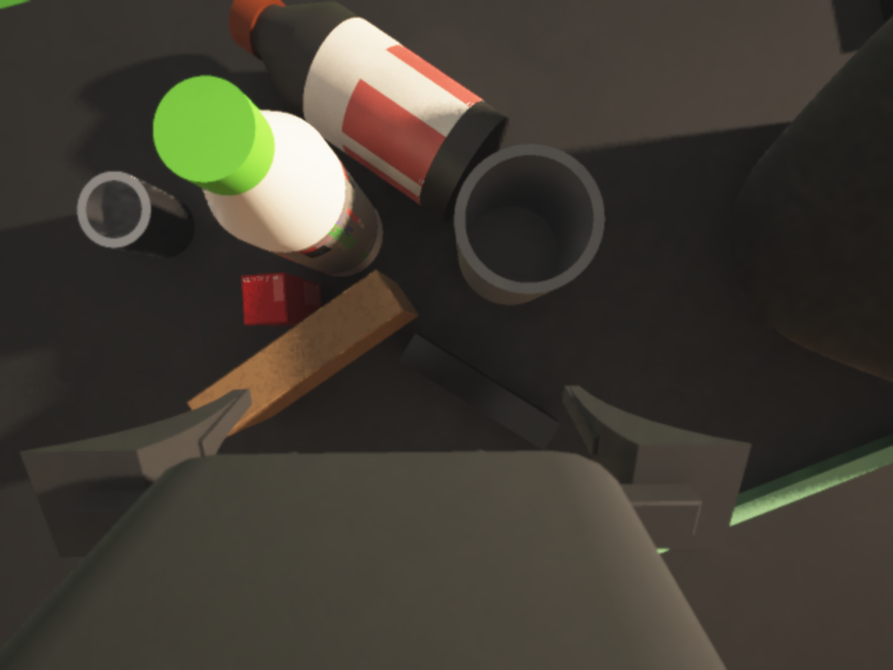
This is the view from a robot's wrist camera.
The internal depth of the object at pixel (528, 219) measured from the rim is 7.4 cm.
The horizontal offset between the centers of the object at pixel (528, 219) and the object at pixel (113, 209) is 20.6 cm.
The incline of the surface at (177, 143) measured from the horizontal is 0 degrees.
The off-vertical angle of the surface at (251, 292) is 90 degrees.
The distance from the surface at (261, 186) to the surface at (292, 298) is 8.2 cm.
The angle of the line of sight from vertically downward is 3 degrees.
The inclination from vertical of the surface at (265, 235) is 24 degrees.
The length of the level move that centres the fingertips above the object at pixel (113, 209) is 18.2 cm.
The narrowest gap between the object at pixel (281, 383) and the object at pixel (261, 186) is 1.9 cm.
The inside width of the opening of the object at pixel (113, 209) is 3.0 cm.
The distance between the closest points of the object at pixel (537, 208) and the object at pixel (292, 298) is 8.2 cm.
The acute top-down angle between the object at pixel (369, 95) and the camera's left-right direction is 35 degrees.
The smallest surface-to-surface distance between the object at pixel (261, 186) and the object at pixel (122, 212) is 6.1 cm.
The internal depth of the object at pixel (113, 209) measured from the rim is 3.6 cm.
